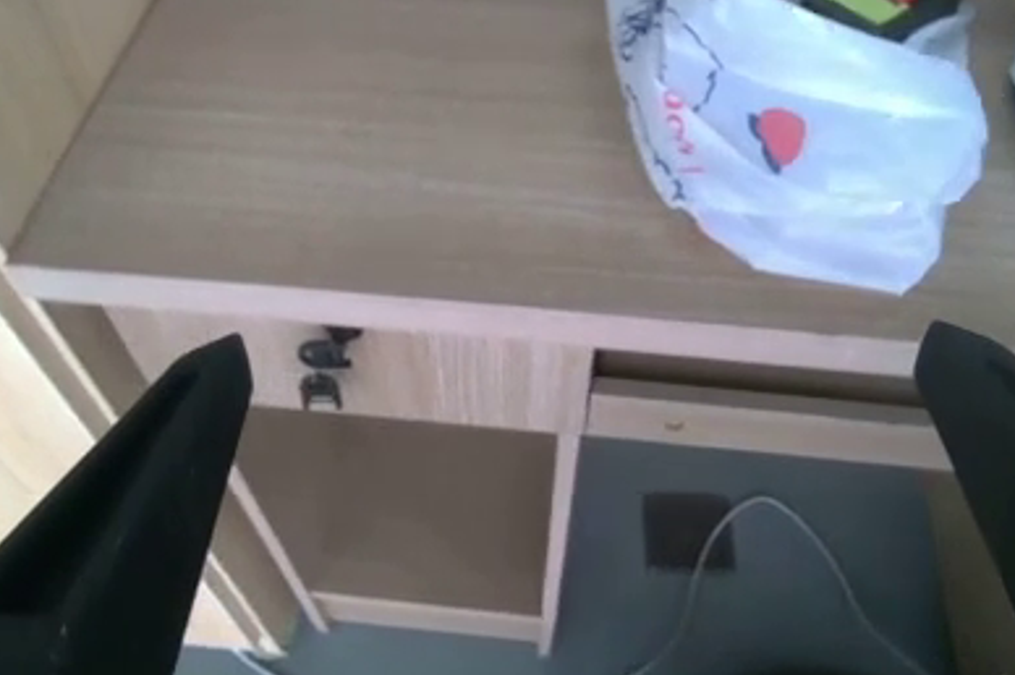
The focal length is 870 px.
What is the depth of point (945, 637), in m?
1.036
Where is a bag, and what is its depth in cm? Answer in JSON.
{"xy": [809, 126], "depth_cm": 37.0}
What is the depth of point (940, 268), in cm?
45.1
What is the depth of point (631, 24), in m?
0.457
